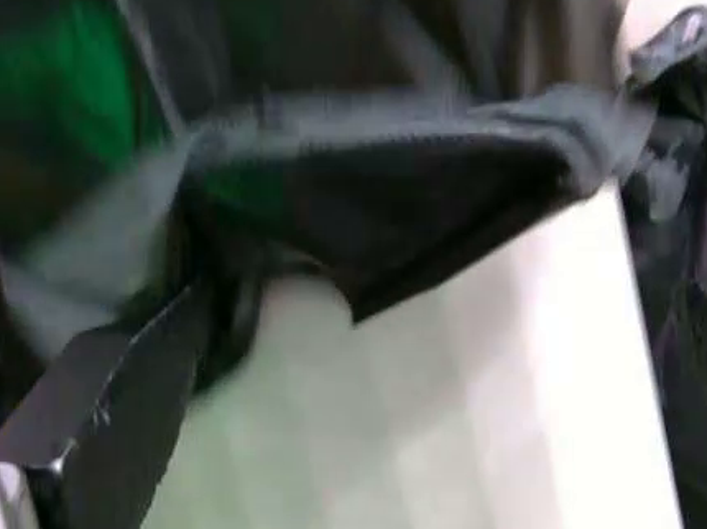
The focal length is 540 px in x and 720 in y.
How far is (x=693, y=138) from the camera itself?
13.41 inches

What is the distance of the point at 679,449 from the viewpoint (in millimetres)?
300

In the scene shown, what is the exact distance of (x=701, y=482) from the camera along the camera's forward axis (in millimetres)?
289

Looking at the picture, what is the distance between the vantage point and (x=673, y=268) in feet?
1.09

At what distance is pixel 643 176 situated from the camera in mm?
351

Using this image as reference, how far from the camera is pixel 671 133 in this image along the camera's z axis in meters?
0.34

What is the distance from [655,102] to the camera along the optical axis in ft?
1.15

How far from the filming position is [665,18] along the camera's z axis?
40.3cm
